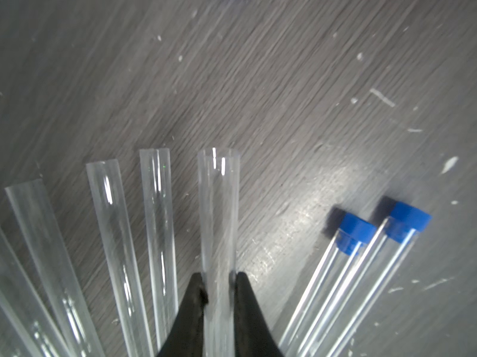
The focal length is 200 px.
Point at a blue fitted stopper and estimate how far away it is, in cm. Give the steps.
Pixel: (357, 231)
Edge pixels: (344, 252), (362, 219)
Size in the image = √((362 − 344)² + (252 − 219)²) = 38 px
Actual size ≈ 2.1 cm
Depth = focal length × actual size ÷ size in the image = 200 × 2.1 ÷ 38 = 11.1 cm
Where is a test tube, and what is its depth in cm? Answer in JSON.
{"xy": [103, 171], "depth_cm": 11.6}
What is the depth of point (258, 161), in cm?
11.6
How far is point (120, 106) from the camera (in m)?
0.110
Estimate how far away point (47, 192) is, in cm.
11.7
